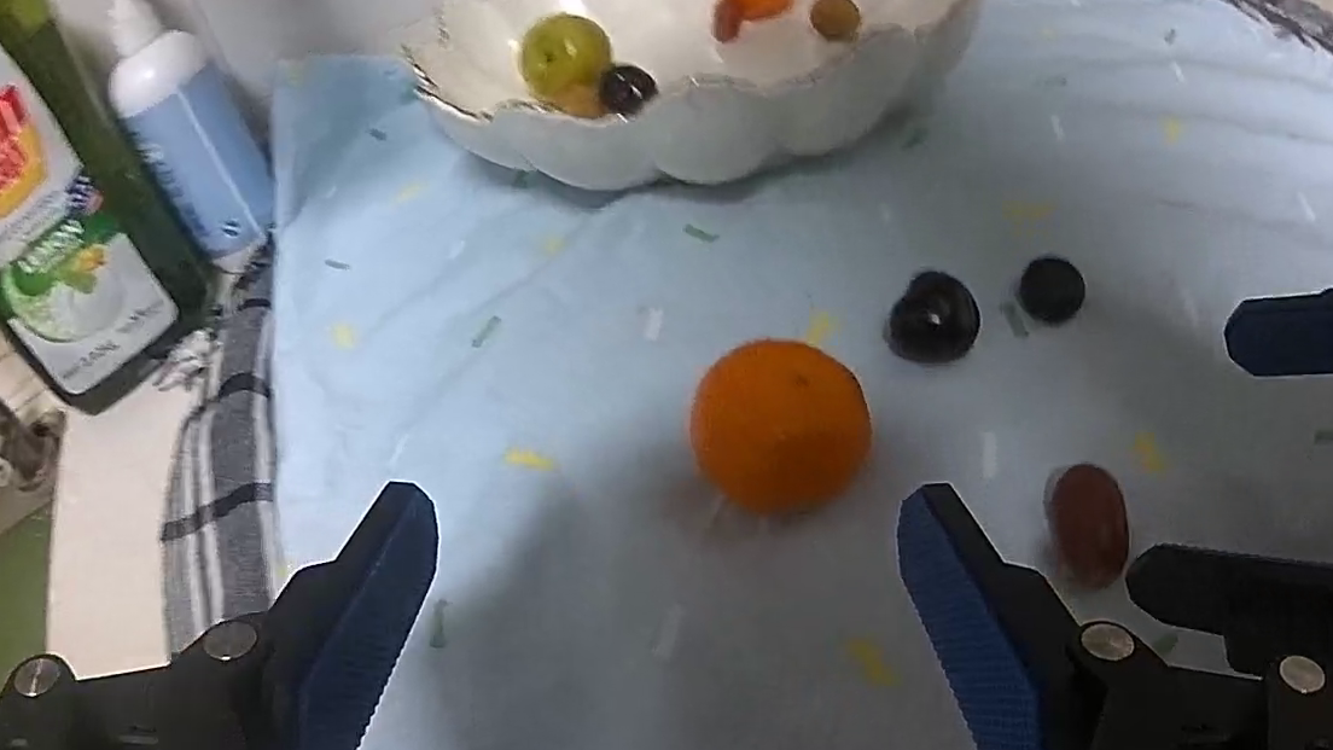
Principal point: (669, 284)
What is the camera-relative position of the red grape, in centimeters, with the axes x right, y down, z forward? [9.9, 5.3, 14.9]
